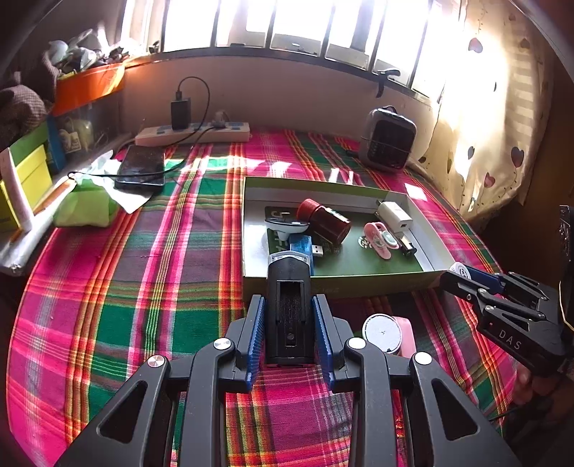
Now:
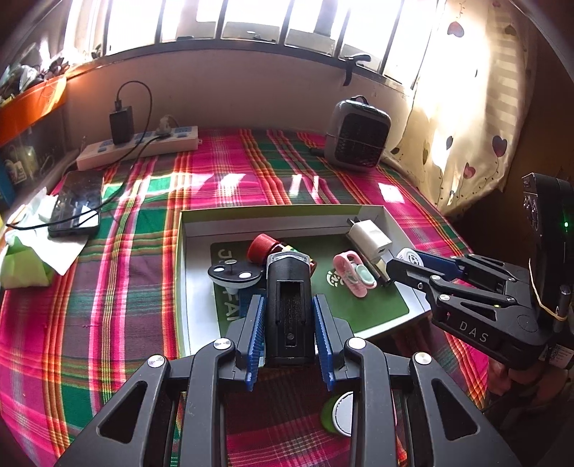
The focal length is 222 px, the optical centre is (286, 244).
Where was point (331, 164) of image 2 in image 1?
[364, 164]
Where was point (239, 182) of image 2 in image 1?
[287, 168]
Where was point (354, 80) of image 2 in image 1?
[386, 92]
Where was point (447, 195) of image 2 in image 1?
[468, 202]
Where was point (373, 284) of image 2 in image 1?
[396, 245]
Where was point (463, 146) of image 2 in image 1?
[483, 156]
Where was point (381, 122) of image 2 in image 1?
[408, 129]
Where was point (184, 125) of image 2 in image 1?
[236, 120]
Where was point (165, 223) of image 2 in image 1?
[225, 189]
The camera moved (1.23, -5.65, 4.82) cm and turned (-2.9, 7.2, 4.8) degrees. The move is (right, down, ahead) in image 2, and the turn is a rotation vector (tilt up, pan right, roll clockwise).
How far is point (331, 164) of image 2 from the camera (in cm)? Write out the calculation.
In image 1: (364, 164)
Lens distortion: too large to triangulate
Estimated depth ~ 41.2 cm
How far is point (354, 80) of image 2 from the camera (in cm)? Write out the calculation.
In image 1: (386, 92)
Lens distortion: too large to triangulate
Estimated depth ~ 43.3 cm
